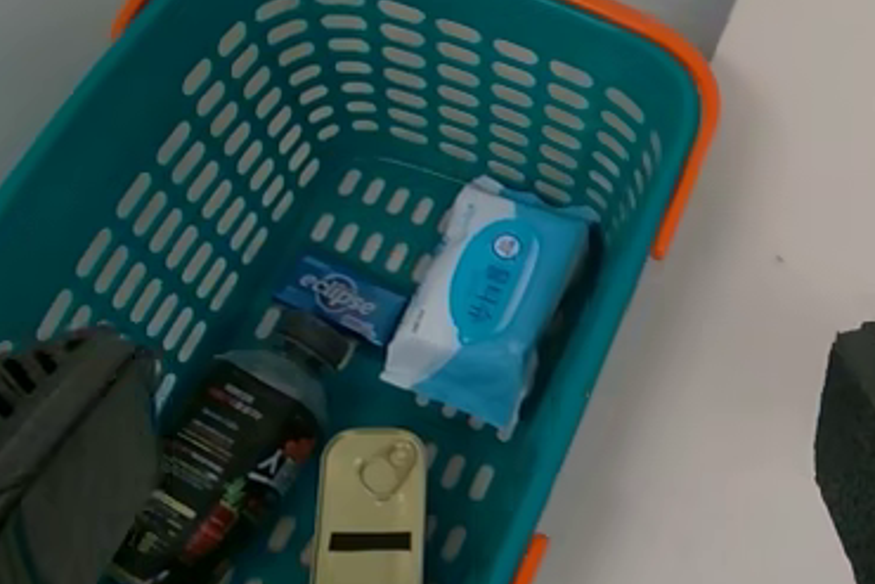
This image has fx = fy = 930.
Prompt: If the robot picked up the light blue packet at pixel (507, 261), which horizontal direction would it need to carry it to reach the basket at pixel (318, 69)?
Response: left

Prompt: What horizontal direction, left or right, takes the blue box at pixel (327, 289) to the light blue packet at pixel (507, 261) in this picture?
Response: right

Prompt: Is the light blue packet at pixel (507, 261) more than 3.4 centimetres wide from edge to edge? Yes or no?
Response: Yes.

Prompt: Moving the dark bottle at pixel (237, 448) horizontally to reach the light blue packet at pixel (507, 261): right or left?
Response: right

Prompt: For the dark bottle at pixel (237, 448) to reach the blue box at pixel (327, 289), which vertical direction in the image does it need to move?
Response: up

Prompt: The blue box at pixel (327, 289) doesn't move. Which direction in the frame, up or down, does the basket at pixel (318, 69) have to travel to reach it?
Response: down

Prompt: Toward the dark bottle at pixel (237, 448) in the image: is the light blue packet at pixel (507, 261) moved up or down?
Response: down

